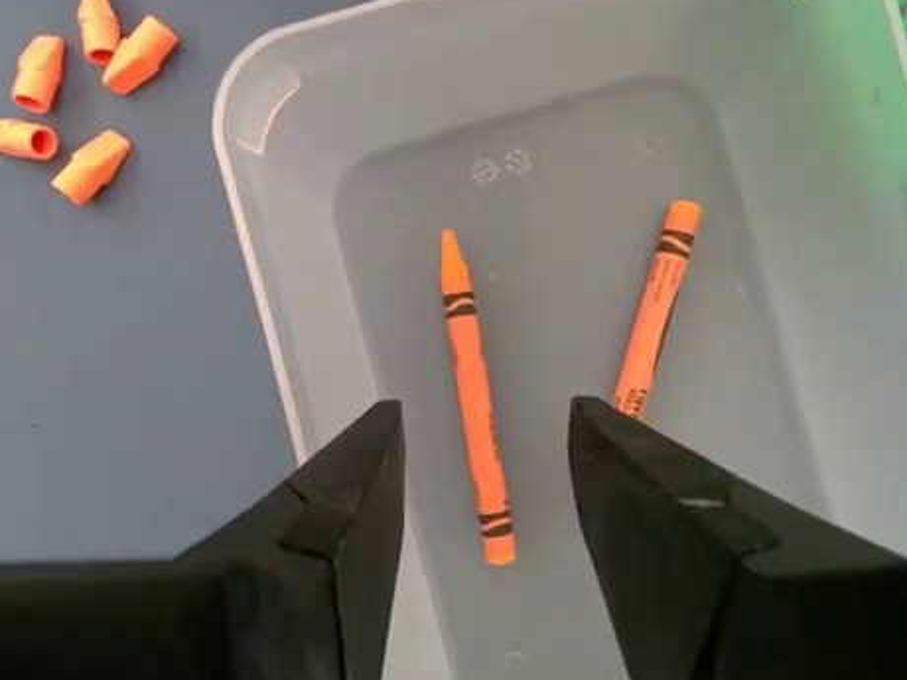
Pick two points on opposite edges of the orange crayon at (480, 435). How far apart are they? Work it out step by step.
Actual size ≈ 9.4 cm
Edge pixels: (446, 231), (503, 565)
Apparent size = √((503 - 446)² + (565 - 231)²) = 339 px
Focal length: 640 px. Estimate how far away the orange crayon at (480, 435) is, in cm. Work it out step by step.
Depth = focal length · actual size / apparent size = 640 · 9.4 / 339 = 17.7 cm
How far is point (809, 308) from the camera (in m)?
0.169
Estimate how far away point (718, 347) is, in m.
0.176
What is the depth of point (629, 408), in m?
0.173
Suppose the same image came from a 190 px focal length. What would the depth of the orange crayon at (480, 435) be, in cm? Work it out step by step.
Depth = focal length · actual size / apparent size = 190 · 9.4 / 339 = 5.3 cm
